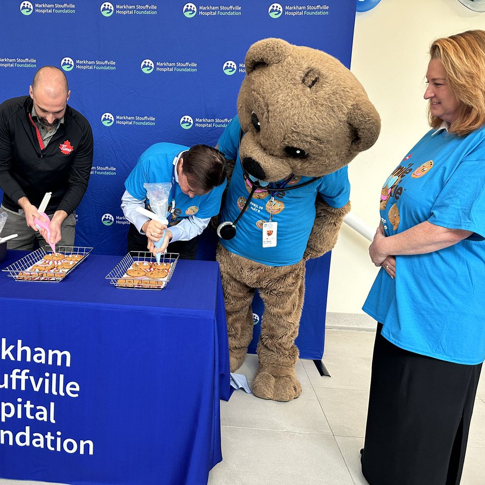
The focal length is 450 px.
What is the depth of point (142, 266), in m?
1.979
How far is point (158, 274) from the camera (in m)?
1.871
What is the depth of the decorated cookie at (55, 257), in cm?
207.0
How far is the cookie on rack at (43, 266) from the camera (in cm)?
192.6
